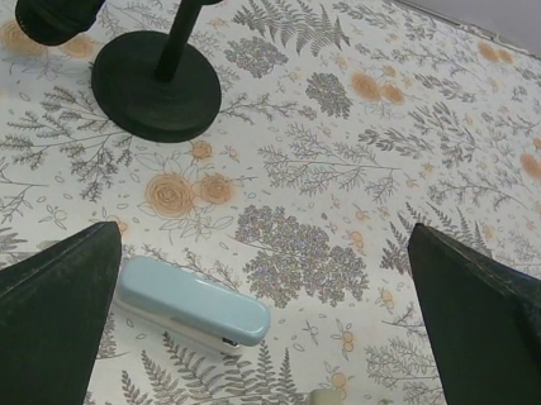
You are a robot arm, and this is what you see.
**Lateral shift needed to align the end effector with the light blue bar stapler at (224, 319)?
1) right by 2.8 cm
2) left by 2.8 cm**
2

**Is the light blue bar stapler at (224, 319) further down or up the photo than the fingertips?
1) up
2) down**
2

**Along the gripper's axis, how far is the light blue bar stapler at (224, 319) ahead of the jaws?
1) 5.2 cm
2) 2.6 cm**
1

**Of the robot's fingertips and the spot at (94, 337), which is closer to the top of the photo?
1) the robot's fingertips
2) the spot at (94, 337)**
1

